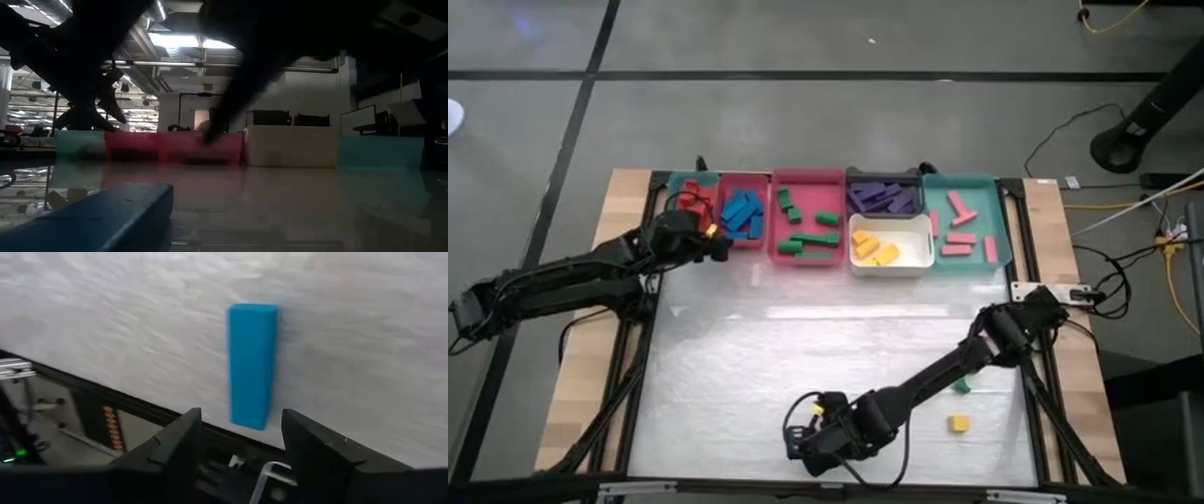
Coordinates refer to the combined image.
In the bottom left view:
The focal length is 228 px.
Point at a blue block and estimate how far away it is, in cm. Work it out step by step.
Pixel: (253, 363)
Edge pixels: (228, 367), (275, 367)
Size in the image = 275 - 228 = 47 px
Real size ≈ 2.8 cm
Distance = focal length * real size / size in the image = 228 * 2.8 / 47 = 13.6 cm
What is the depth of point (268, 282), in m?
0.120
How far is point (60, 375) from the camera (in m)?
0.260
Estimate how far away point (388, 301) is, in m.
0.101
